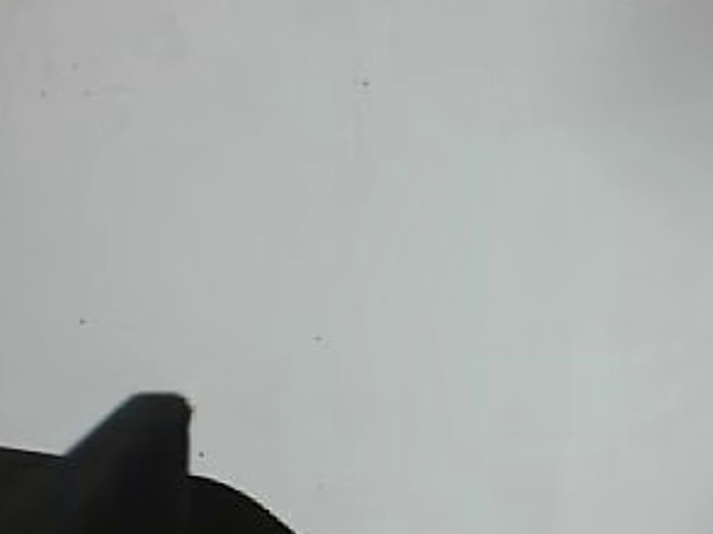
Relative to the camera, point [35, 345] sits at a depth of 0.40 m.
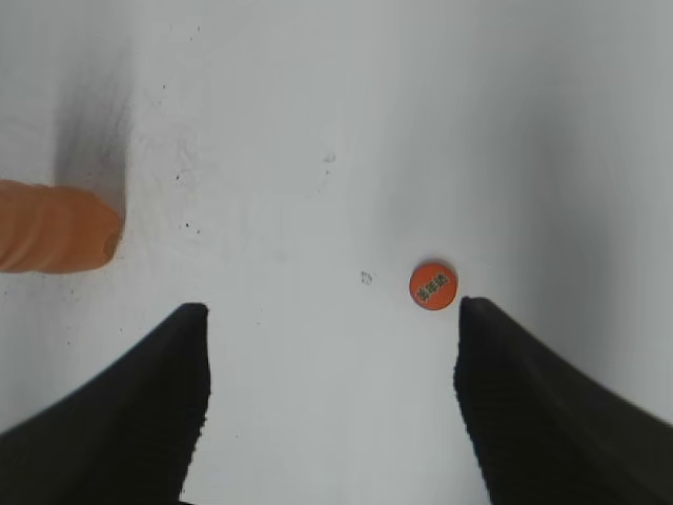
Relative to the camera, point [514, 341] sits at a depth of 0.10 m.
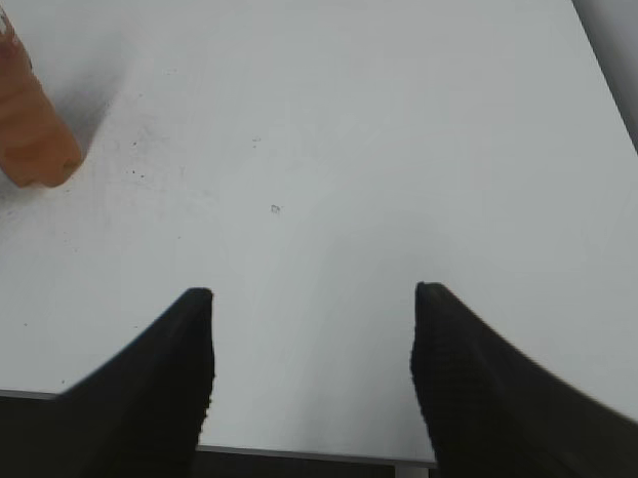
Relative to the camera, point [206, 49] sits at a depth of 0.54 m.
